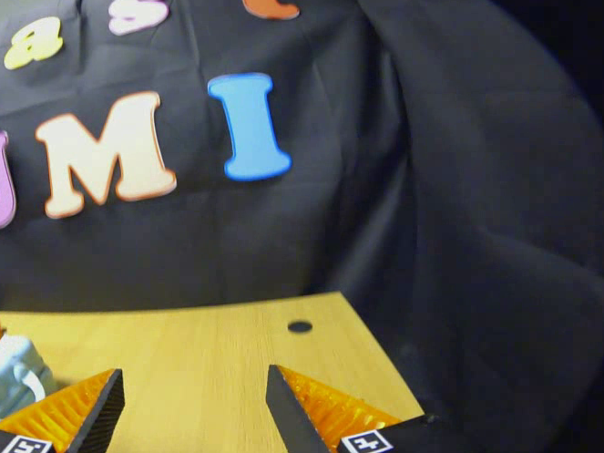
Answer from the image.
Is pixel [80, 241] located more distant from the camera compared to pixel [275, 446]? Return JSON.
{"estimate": true}

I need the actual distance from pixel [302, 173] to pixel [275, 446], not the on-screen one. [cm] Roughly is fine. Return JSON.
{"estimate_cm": 71}

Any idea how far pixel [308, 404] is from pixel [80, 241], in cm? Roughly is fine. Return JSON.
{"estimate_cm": 83}

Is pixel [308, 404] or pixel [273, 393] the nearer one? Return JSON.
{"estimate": "pixel [308, 404]"}

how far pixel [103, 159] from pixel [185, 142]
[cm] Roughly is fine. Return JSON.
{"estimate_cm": 24}

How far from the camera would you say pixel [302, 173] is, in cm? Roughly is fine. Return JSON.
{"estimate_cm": 81}

